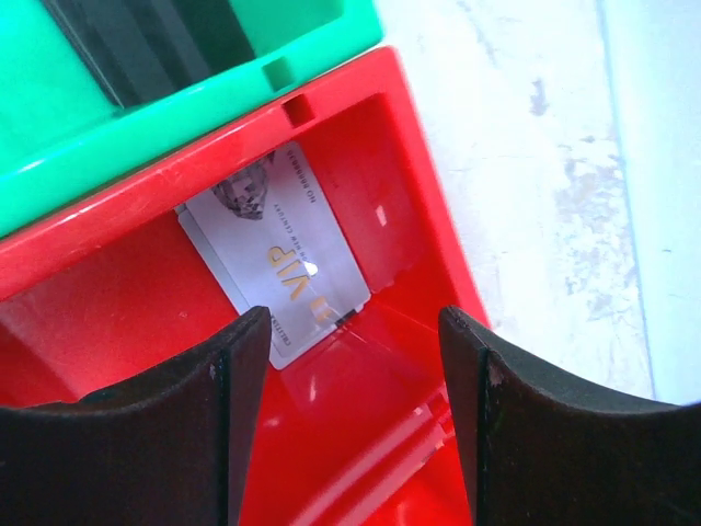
For the green bin at column 66, row 153 and the red bin at column 110, row 329, which is farther from the camera? Answer in a sentence.
Between the green bin at column 66, row 153 and the red bin at column 110, row 329, the greater distance from the camera belongs to the red bin.
depth from camera for the silvery grey card at column 274, row 258
Answer in mm. Answer in a sentence.
The distance between the lens and the silvery grey card at column 274, row 258 is 193 mm.
I want the one farther from the camera, the surface at column 277, row 178 or the surface at column 519, row 57. Answer in a sentence.
Of the surface at column 277, row 178 and the surface at column 519, row 57, the one sitting further away is the surface at column 519, row 57.
The surface at column 163, row 507 and the surface at column 432, row 318: which of them is farther from the lens? Answer in a sentence.
Looking at the surface at column 163, row 507 and the surface at column 432, row 318, the one further back is the surface at column 432, row 318.
How far do you reckon the silvery grey card at column 274, row 258 is from the green bin at column 66, row 153? Answer in mm. Answer in a sentence.
In the real scene, the silvery grey card at column 274, row 258 and the green bin at column 66, row 153 are separated by 104 mm, point to point.
depth check: the surface at column 670, row 151 vs the surface at column 362, row 23, which is farther
Answer in a sentence.
Of the surface at column 670, row 151 and the surface at column 362, row 23, the one farther from the camera is the surface at column 670, row 151.
Quick check: how far is the surface at column 163, row 507 from the red bin at column 110, row 329? Answer in mm. Answer in a sentence.
Taking depth into account, the surface at column 163, row 507 and the red bin at column 110, row 329 are 116 mm apart.
From the camera, how far is the surface at column 482, row 197? Answer in mm. Answer in a sentence.
The image puts the surface at column 482, row 197 at a depth of 256 mm.
